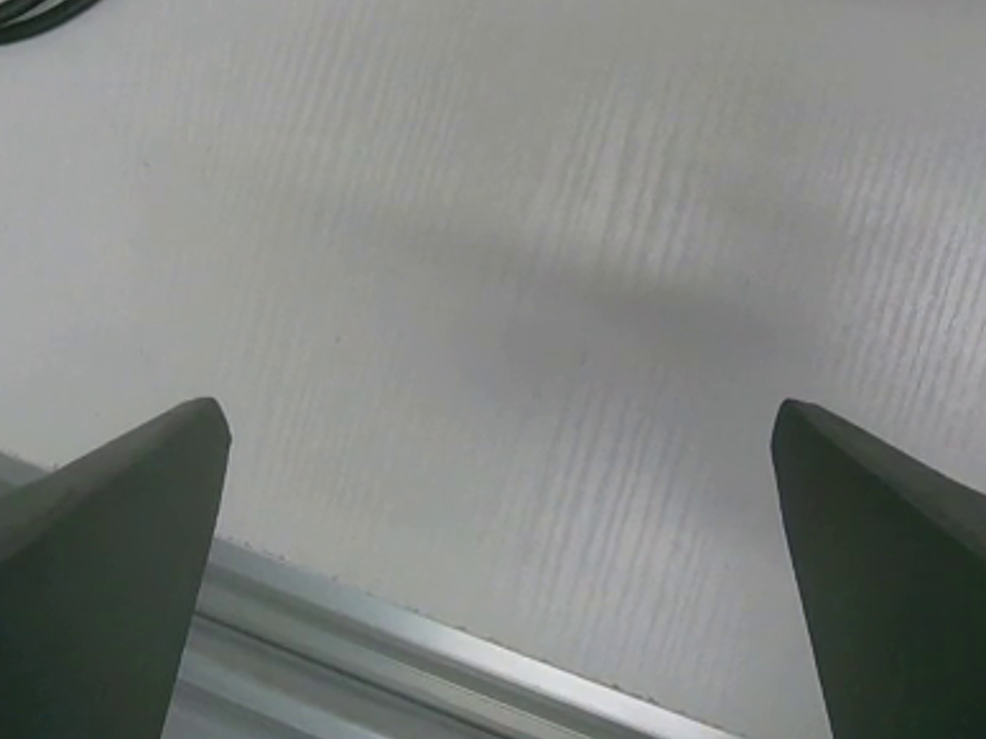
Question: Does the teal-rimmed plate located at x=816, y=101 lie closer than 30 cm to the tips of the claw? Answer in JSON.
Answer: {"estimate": null}

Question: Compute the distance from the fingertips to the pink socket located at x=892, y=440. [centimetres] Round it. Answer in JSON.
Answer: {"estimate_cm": null}

